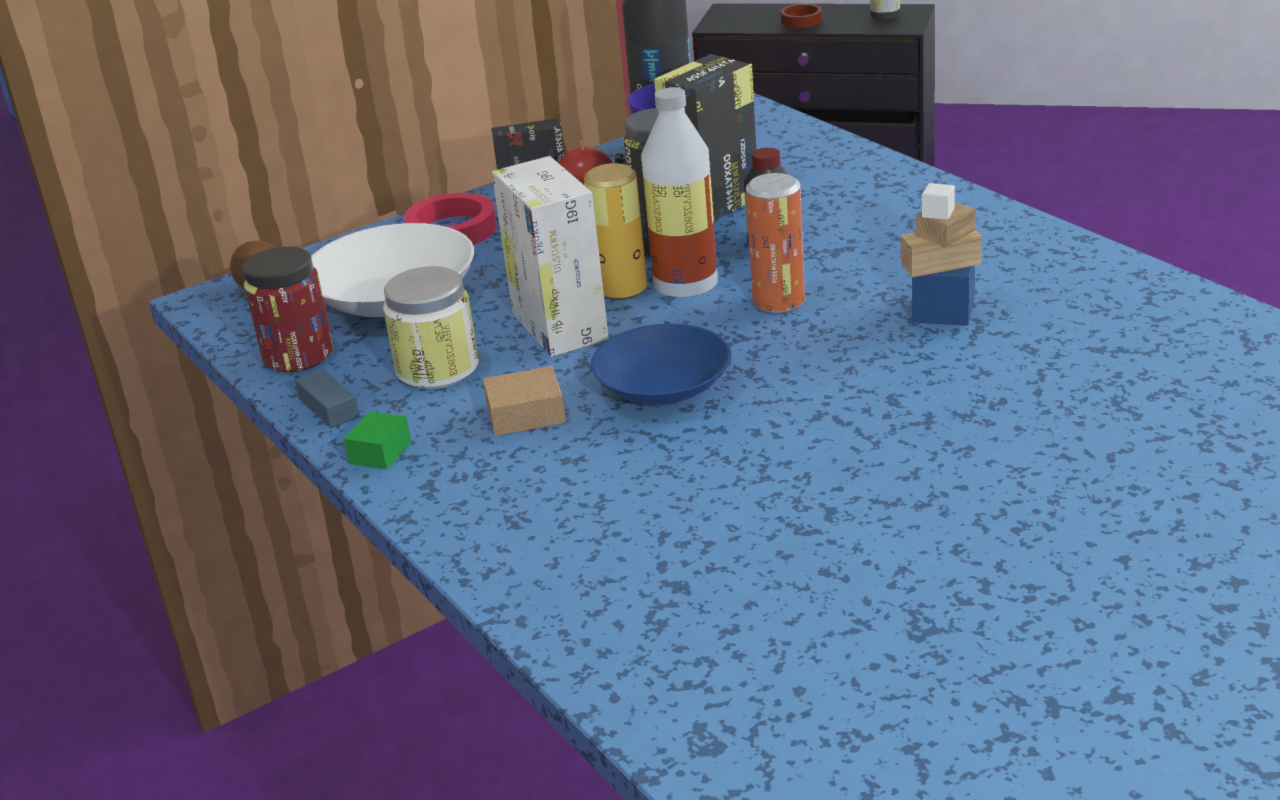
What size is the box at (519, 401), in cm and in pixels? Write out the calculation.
Actual span: about 6.8 cm
Endpoints: (487, 407), (561, 394)
Span in pixels = sqrt((561 - 487)^2 + (407 - 394)^2) = 75 px
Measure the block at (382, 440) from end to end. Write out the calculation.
Actual span: about 5.4 cm
Endpoints: (347, 435), (407, 444)
Span in pixels = sqrt((407 - 347)^2 + (444 - 435)^2) = 61 px
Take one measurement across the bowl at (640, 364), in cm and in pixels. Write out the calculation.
Actual span: about 12.9 cm
Endpoints: (591, 364), (728, 364)
Span in pixels = 728 - 591 = 137 px
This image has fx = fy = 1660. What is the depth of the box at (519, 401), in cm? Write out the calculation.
Depth = focal length * actual span / span in pixels = 1660 * 6.8 / 75 = 150.5 cm
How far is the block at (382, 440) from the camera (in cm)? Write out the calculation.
Depth = focal length * actual span / span in pixels = 1660 * 5.4 / 61 = 147.0 cm
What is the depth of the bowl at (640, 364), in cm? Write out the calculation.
Depth = focal length * actual span / span in pixels = 1660 * 12.9 / 137 = 156.3 cm
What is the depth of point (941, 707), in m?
1.163
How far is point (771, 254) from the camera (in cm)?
163.1
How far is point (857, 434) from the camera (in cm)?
146.9
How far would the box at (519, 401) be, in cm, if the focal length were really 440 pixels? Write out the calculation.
Depth = focal length * actual span / span in pixels = 440 * 6.8 / 75 = 39.9 cm
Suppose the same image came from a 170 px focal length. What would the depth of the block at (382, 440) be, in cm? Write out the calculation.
Depth = focal length * actual span / span in pixels = 170 * 5.4 / 61 = 15.0 cm
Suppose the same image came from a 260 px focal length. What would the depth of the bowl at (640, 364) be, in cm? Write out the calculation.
Depth = focal length * actual span / span in pixels = 260 * 12.9 / 137 = 24.5 cm
